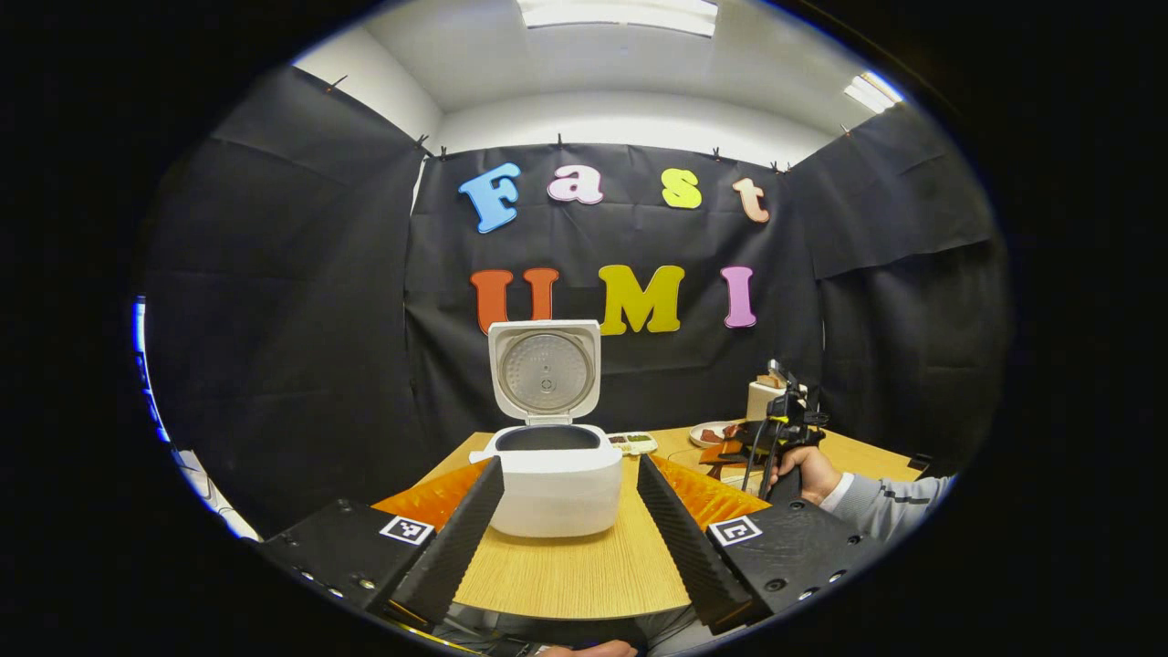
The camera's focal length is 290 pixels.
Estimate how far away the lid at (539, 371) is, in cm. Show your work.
Real span ≈ 22.0 cm
Opposite edges: (492, 371), (599, 371)
Span in pixels = 599 - 492 = 107 px
Distance = focal length * real span / span in pixels = 290 * 22.0 / 107 = 59.6 cm
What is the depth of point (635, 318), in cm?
103.3
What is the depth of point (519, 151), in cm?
101.1
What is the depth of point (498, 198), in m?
1.002
